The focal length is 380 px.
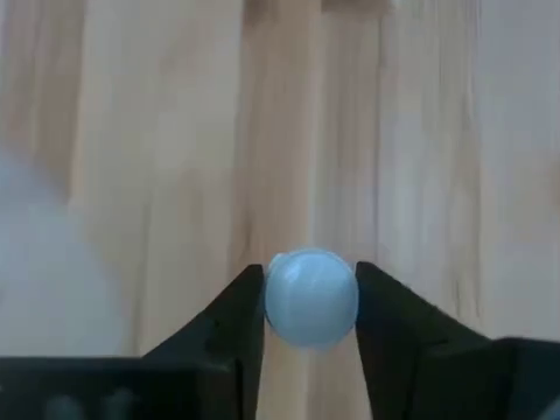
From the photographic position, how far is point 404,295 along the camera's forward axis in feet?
0.272

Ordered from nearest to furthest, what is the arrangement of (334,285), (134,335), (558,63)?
(334,285) → (134,335) → (558,63)

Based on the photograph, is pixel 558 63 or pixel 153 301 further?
pixel 558 63

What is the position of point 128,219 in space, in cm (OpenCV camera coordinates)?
(-8.1, 0.5, 19.7)

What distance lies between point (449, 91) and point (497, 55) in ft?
0.110

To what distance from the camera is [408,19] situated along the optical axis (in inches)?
8.42

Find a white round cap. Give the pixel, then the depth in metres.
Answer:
(310, 298), 0.093 metres

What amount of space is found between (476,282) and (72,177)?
222 mm

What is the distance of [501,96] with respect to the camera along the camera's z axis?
21.3 cm

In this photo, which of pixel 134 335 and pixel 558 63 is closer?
pixel 134 335

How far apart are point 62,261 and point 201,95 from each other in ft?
0.382

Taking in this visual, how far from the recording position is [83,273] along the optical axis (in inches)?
7.61

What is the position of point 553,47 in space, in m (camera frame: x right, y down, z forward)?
(0.149, -0.089, 0.217)

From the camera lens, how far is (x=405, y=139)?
0.686ft

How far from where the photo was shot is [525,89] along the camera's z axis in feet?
0.703

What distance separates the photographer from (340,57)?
0.210 metres

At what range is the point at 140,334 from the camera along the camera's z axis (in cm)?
19.3

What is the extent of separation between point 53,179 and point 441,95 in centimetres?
21.6
